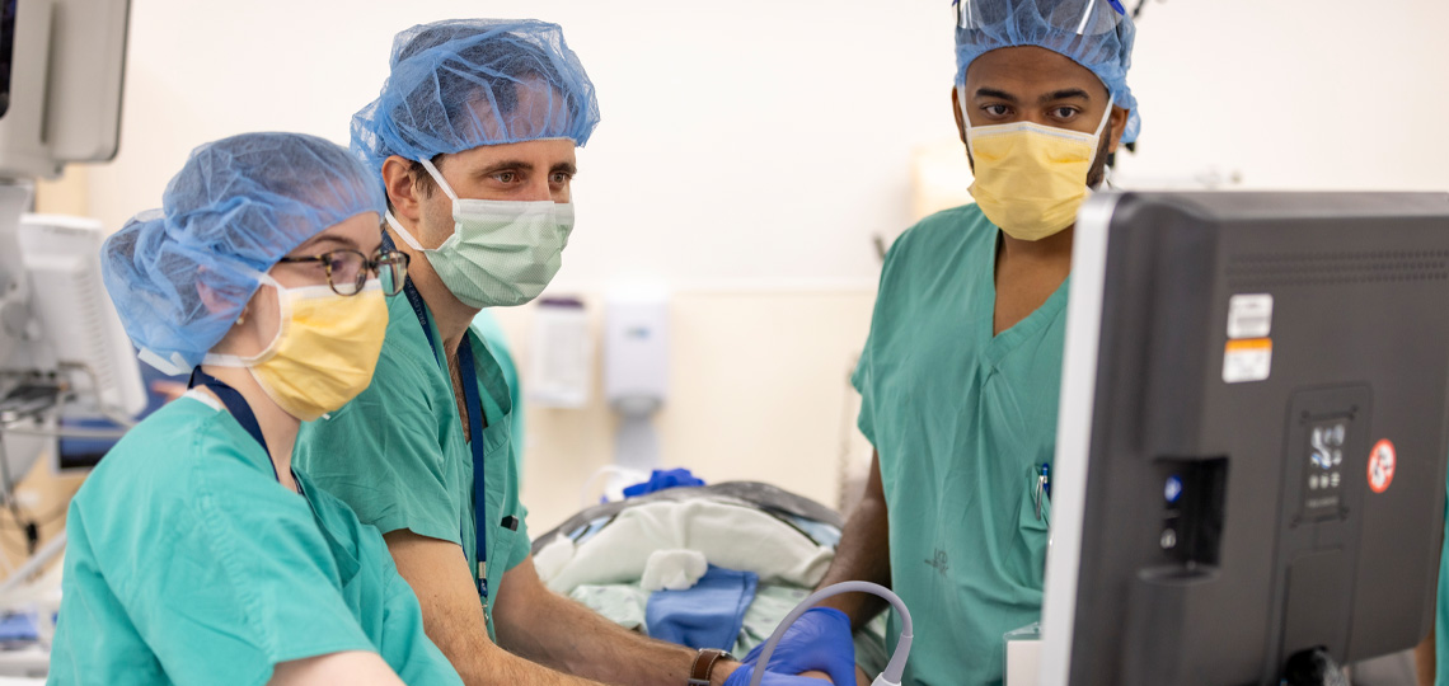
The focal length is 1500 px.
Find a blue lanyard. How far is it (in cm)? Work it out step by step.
Pixel: (473, 426)
Edge pixels: (392, 238), (484, 605)
Size in pixels = √((484 − 392)² + (605 − 238)²) = 378 px
Actual size ≈ 35.2 cm
Depth = focal length × actual size / size in pixels = 1500 × 35.2 / 378 = 139.7 cm
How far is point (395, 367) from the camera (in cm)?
126.3
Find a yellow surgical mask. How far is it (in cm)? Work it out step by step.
Pixel: (319, 347)
Edge pixels: (262, 390), (384, 297)
Size in pixels = √((384 − 262)² + (390 − 297)²) = 153 px
Actual size ≈ 11.6 cm
Depth = focal length × actual size / size in pixels = 1500 × 11.6 / 153 = 113.7 cm
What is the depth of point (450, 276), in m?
1.339
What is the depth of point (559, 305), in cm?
318.1
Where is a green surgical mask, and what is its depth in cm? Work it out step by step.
Pixel: (497, 248)
Edge pixels: (403, 240), (562, 248)
Size in pixels = √((562 − 403)² + (248 − 240)²) = 159 px
Actual size ≈ 14.3 cm
Depth = focal length × actual size / size in pixels = 1500 × 14.3 / 159 = 134.9 cm
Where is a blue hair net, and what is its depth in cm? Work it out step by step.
Pixel: (226, 238)
Edge pixels: (122, 322), (337, 145)
Size in pixels = √((337 − 122)² + (322 − 145)²) = 278 px
Actual size ≈ 20.9 cm
Depth = focal length × actual size / size in pixels = 1500 × 20.9 / 278 = 112.8 cm
